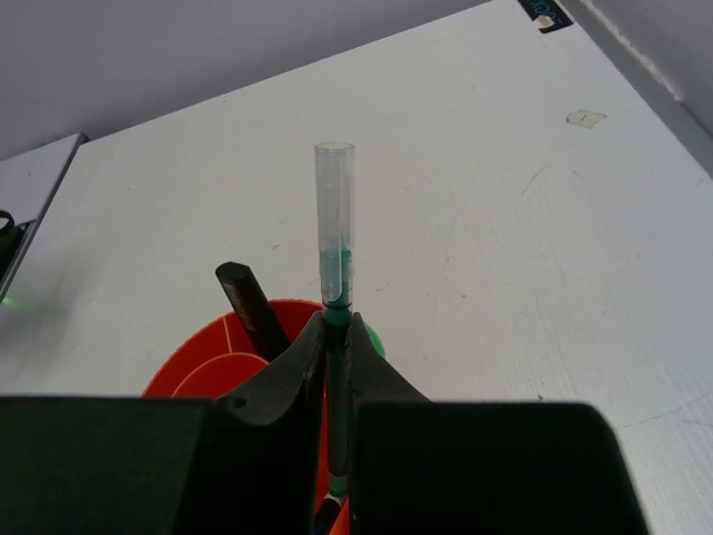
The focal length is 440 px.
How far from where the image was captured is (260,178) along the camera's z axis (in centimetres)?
48.6

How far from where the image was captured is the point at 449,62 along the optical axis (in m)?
0.505

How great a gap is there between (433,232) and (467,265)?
0.046 metres

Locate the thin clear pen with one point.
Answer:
[335, 223]

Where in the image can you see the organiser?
(201, 361)

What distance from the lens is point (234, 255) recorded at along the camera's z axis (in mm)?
426

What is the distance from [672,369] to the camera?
0.840ft

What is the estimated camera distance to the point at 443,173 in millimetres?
405

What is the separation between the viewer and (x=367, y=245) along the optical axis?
0.382 metres

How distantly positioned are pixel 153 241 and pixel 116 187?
152mm

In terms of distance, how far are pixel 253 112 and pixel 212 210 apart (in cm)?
17.5

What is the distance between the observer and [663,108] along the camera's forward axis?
37.3cm

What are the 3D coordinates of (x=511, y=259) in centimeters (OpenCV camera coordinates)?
(11.8, -1.1, 33.1)

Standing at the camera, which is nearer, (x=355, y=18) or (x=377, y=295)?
(x=377, y=295)

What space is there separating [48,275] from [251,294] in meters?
0.424

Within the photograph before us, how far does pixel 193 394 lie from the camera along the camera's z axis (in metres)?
0.209

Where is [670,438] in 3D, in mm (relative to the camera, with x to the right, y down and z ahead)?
(172, 90, 237)

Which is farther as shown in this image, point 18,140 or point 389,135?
point 18,140

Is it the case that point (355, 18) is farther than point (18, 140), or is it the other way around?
point (18, 140)
